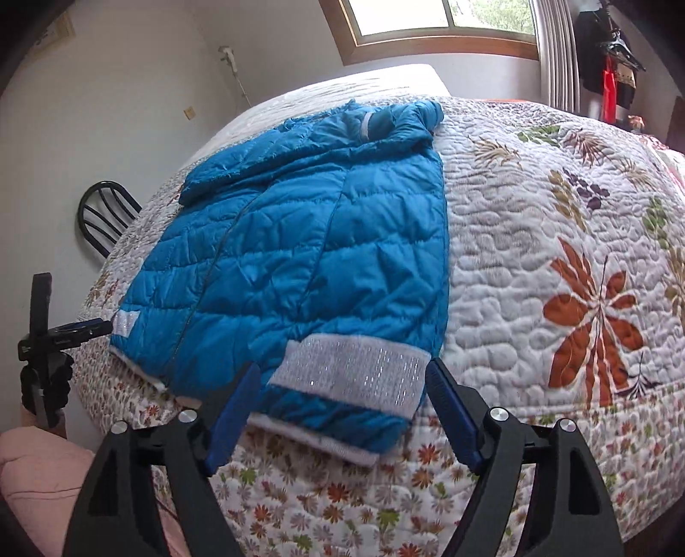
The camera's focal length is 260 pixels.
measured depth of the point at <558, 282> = 6 inches
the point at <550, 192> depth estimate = 8 inches
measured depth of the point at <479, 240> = 8 inches
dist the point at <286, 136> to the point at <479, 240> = 14 inches
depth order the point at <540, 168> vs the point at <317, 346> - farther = the point at <540, 168>
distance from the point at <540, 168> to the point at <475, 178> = 4 inches
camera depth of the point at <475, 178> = 10 inches
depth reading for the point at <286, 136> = 15 inches
